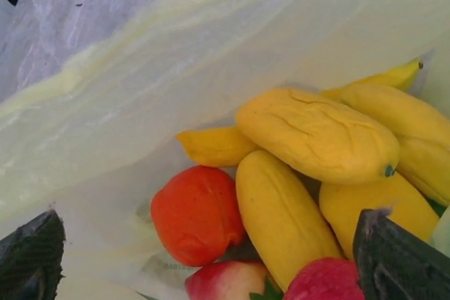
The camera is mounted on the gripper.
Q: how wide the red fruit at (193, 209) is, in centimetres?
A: About 6.5 cm.
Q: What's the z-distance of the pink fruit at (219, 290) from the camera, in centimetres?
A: About 25.2 cm.
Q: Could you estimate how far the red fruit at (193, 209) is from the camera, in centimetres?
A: About 28.1 cm.
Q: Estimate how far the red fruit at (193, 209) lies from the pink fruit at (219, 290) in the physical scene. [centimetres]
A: About 5.7 cm.
